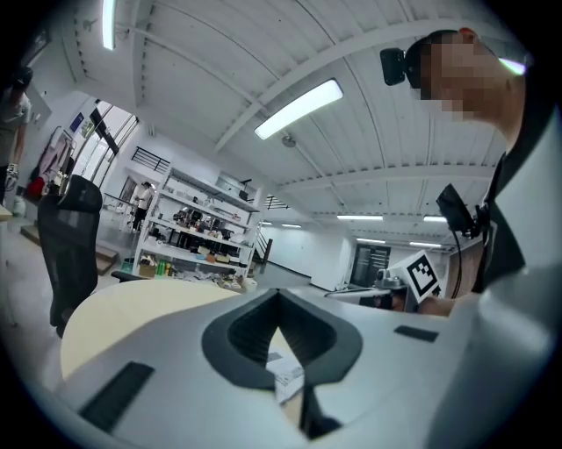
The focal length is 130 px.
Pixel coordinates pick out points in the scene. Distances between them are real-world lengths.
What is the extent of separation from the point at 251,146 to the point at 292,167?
95.0cm

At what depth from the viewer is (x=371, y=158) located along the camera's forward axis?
5.775 ft

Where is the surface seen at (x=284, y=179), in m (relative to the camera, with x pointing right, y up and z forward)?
(0.150, 1.170, 3.290)

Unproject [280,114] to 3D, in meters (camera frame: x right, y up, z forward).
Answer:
(0.017, 1.222, 1.215)

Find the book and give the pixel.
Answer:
(287, 381)

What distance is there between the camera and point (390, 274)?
18.9cm

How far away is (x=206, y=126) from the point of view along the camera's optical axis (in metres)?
1.99

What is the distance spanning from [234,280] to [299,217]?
3.79m

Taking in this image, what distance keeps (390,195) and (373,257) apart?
13.814ft

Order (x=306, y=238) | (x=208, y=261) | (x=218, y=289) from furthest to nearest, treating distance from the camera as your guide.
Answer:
1. (x=306, y=238)
2. (x=208, y=261)
3. (x=218, y=289)

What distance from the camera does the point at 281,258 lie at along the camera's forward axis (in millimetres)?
6322

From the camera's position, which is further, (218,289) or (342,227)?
(342,227)

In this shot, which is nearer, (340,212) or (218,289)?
(218,289)

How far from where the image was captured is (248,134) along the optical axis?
2070 mm

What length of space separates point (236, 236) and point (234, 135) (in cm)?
194.9

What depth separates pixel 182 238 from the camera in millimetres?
3284

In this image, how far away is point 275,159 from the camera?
2.60 meters

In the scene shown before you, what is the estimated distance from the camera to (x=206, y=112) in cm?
166.0
